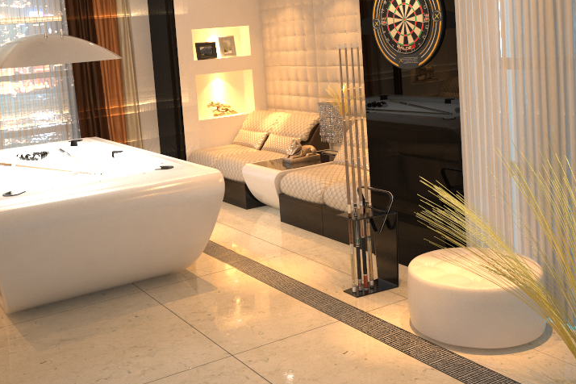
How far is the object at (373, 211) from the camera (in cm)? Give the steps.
Edge pixels: (376, 187), (379, 232)
Physical size ≈ 29.3 cm
Size in the image = √((379 − 376)² + (232 − 187)²) = 45 px
Focal length ≈ 720 px
Distance from the camera = focal length × physical size / size in the image = 720 × 29.3 / 45 = 468.8 cm
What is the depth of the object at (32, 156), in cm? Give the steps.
Edge pixels: (18, 157), (48, 153)
Physical size ≈ 27.2 cm
Size in the image = √((48 − 18)² + (157 − 153)²) = 30 px
Distance from the camera = focal length × physical size / size in the image = 720 × 27.2 / 30 = 652.8 cm
